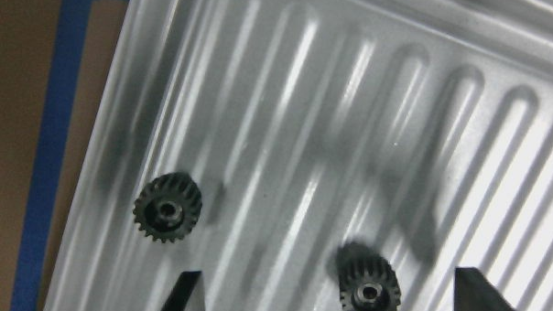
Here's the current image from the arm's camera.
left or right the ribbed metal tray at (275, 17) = left
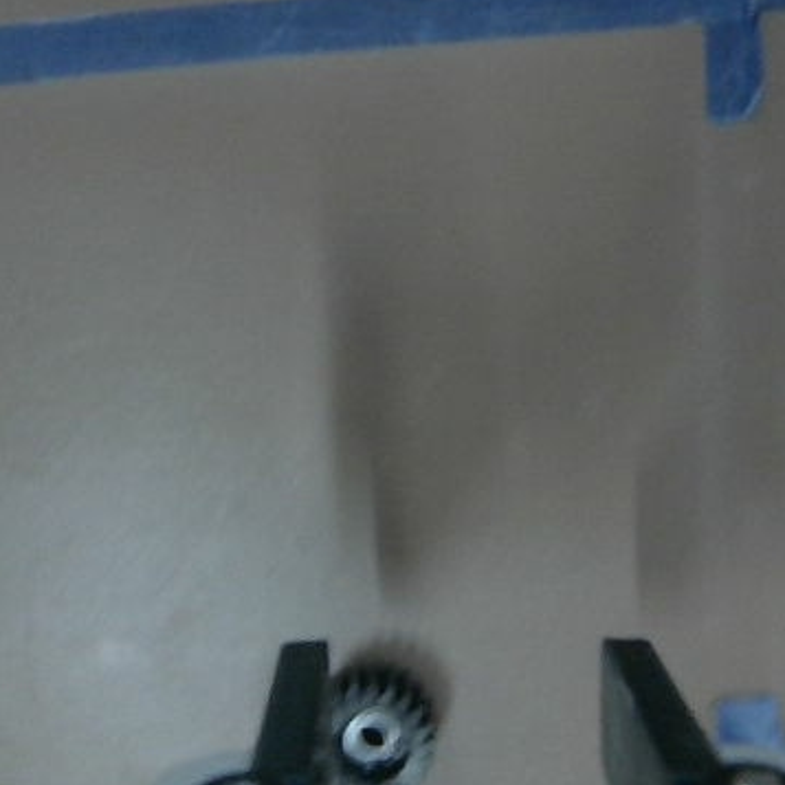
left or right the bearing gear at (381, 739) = left
